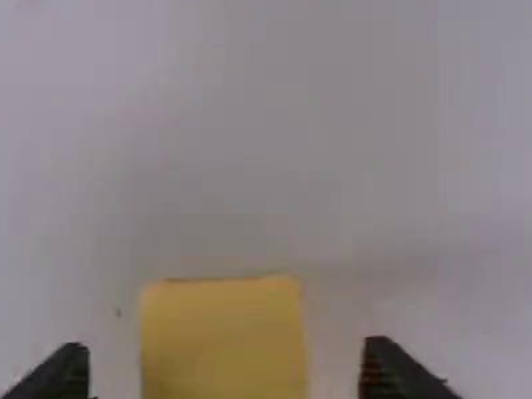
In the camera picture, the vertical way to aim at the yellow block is up.
